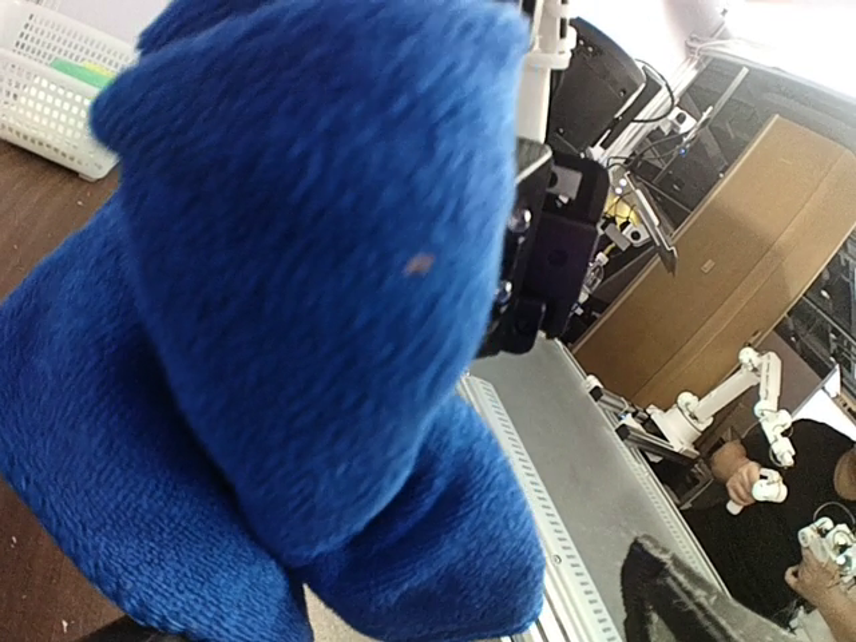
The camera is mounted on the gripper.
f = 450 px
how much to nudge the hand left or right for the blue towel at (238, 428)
left: 2.4 centimeters

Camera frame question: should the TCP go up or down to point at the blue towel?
up

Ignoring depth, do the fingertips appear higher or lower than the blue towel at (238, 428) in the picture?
lower

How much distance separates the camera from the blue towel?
4.8 centimeters

